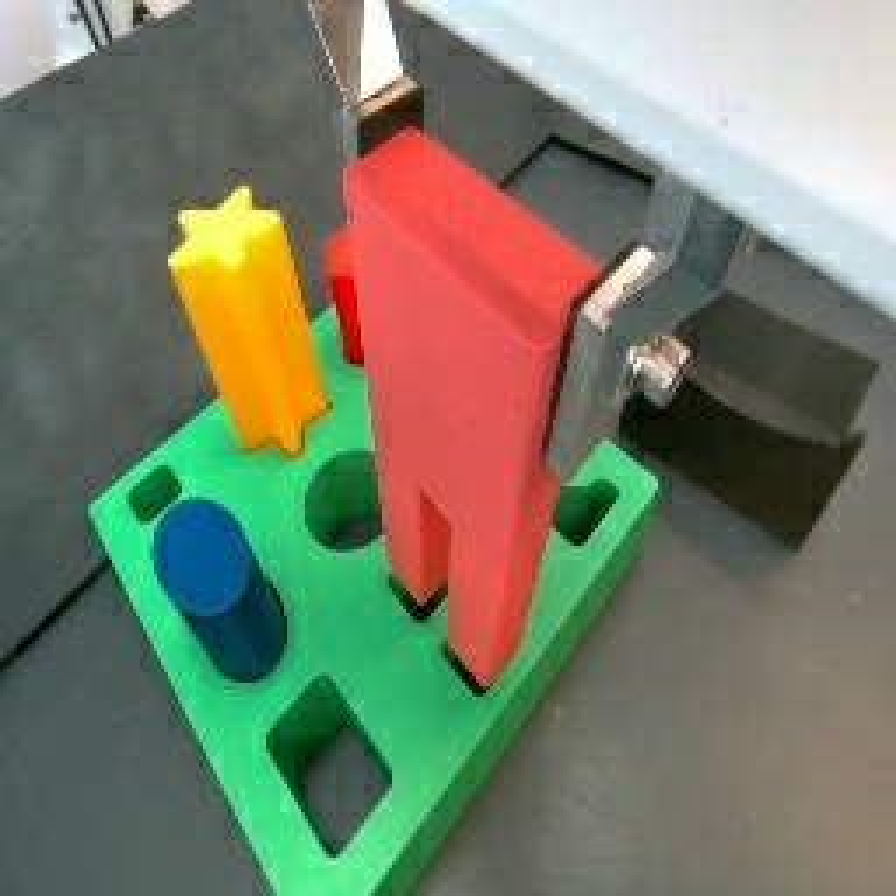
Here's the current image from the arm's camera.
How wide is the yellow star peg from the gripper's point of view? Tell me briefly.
It's about 5.1 cm across.
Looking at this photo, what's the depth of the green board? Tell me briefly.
Roughly 25.7 cm.
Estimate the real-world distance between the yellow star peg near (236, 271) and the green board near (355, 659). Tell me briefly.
Around 14.5 cm.
